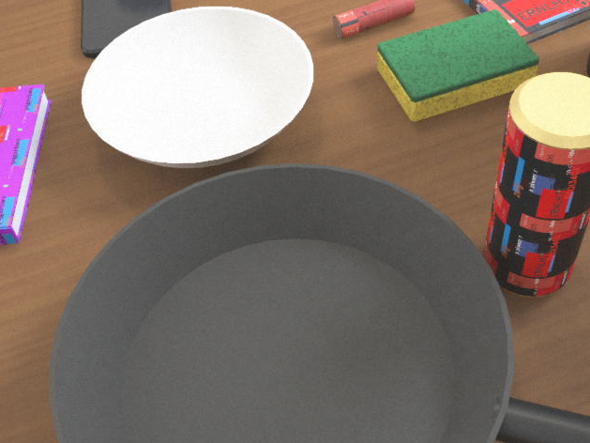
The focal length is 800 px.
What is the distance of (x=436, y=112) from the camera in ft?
1.871

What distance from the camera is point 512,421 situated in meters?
0.381

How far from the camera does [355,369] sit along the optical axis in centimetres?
45.0

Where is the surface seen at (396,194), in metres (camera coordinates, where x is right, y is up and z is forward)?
(0.060, 0.016, 0.477)

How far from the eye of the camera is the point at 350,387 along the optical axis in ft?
1.454

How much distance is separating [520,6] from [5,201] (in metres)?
0.410

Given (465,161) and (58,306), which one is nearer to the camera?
(58,306)

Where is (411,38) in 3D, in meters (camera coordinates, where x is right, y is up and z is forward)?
(0.086, 0.135, 0.590)

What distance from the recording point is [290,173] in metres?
0.495

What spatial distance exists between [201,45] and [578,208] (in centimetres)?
32.7

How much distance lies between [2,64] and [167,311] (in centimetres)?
28.9

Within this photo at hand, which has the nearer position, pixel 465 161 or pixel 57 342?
pixel 57 342

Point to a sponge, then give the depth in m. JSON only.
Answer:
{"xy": [455, 64], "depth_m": 0.569}

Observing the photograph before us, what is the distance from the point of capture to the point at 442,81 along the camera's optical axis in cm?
56.0

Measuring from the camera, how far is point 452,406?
430 millimetres

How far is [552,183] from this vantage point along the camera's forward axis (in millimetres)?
392

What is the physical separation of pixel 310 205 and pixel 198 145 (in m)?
0.113

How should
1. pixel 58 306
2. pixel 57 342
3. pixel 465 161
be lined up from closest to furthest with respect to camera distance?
pixel 57 342, pixel 58 306, pixel 465 161

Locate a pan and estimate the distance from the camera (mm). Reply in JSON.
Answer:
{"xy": [304, 351], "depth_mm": 459}

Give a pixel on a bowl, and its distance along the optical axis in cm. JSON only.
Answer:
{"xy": [198, 86], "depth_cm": 60.7}
